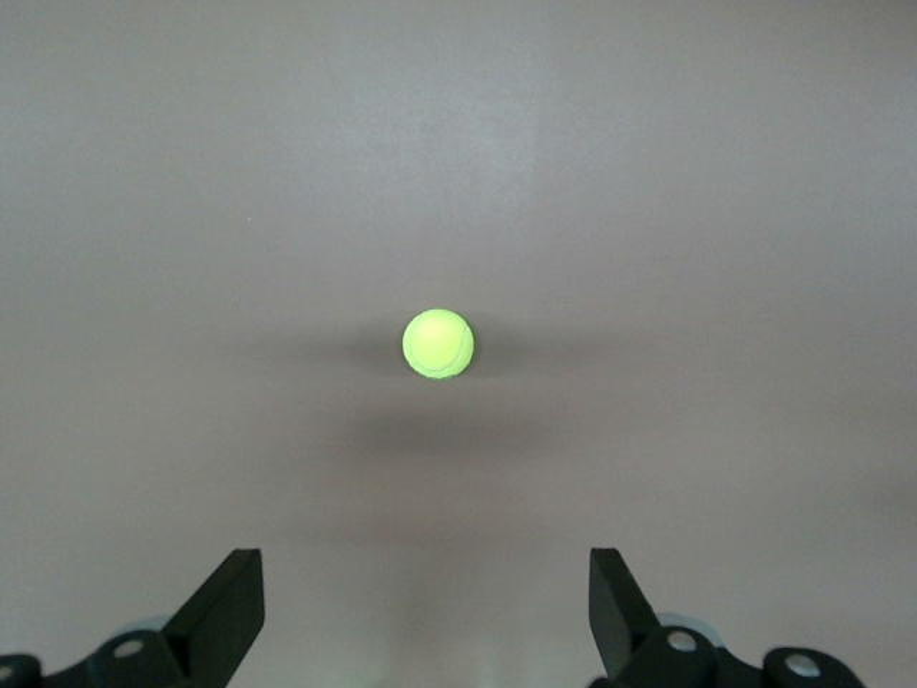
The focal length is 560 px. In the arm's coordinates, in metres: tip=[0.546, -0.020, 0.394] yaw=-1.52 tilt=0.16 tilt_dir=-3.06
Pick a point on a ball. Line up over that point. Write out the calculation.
Ball: at (437, 343)
Going straight down, the gripper lands at: (448, 330)
Gap right in the picture ~ -0.009 m
Gap up in the picture ~ -0.010 m
Picture right, in the arm's axes = (cos(yaw), sin(yaw)) = (cos(-1.52), sin(-1.52)) = (0.051, -0.999)
Picture up, in the arm's axes = (-sin(yaw), cos(yaw)) = (0.999, 0.051)
Move = gap right * picture right + gap up * picture up = -0.009 * (0.051, -0.999) + (-0.010) * (0.999, 0.051) = (-0.010, 0.008) m
Target = tip + move = (0.546, -0.020) + (-0.010, 0.008) = (0.536, -0.012) m
Length of the move = sqrt((-0.010)**2 + 0.008**2) = 0.013 m
Lined up before the move (within 0.02 m)? 0.013 < 0.02, so yes
